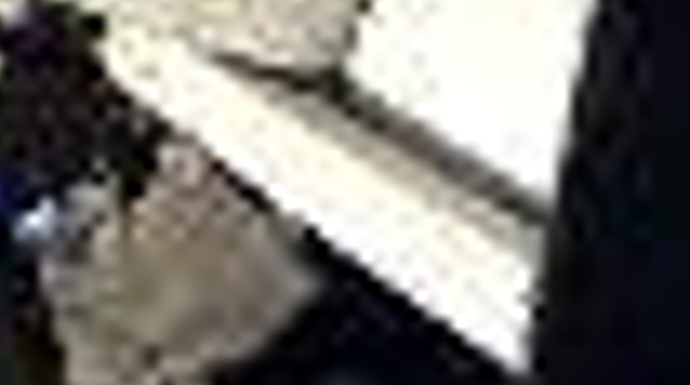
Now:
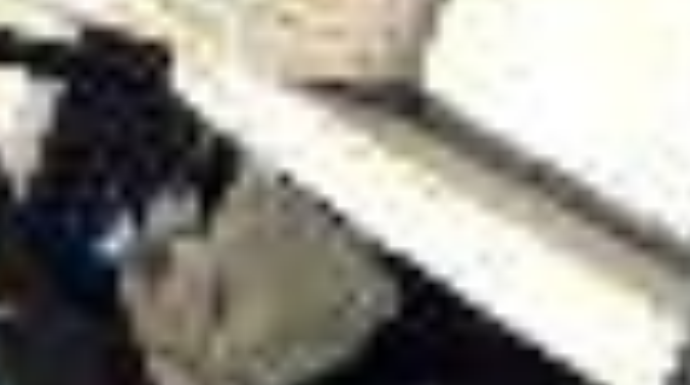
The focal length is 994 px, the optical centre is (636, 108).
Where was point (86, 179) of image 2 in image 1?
[15, 155]
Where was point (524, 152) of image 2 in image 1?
[450, 144]
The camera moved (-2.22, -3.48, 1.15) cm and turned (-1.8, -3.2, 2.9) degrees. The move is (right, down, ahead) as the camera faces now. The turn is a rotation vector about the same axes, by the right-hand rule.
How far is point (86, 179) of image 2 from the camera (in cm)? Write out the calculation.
Match in image 1: (15, 155)
Lens distortion: too large to triangulate
Estimated depth ≈ 221.3 cm
